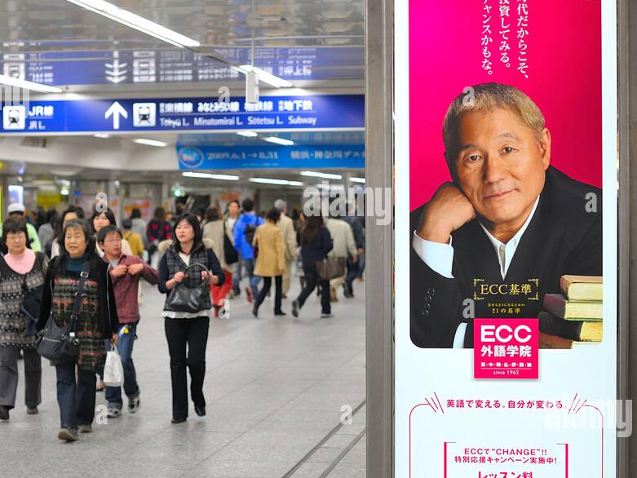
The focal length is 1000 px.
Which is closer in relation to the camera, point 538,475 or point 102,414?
point 538,475

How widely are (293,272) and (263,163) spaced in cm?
1200

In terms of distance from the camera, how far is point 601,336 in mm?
3662

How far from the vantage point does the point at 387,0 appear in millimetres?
3682

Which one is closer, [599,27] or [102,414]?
[599,27]

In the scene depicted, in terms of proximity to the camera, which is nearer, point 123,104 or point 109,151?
point 123,104

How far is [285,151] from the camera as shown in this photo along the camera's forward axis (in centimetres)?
1950

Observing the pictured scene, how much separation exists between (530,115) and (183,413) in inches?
209

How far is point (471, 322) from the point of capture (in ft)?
12.1

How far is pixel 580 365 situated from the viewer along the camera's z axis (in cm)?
366

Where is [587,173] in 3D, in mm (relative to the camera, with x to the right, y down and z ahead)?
(988, -241, 3639)

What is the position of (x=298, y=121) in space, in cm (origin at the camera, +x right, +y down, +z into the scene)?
(-30, -172, 1463)

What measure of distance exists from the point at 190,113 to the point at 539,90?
11.4 metres

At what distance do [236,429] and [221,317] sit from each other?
29.3ft

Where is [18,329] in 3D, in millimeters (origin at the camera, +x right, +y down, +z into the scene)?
(-2467, 741, 8284)

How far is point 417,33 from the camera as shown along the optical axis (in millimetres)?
3673

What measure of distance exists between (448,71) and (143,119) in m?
11.8

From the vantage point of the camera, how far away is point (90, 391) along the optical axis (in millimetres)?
7790

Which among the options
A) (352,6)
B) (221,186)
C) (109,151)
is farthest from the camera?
(221,186)

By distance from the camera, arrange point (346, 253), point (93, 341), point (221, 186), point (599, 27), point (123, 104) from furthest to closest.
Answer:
point (221, 186) → point (346, 253) → point (123, 104) → point (93, 341) → point (599, 27)

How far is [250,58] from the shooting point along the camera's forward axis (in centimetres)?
1283

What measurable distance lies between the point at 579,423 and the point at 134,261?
554cm

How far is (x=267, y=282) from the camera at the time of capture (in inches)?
662
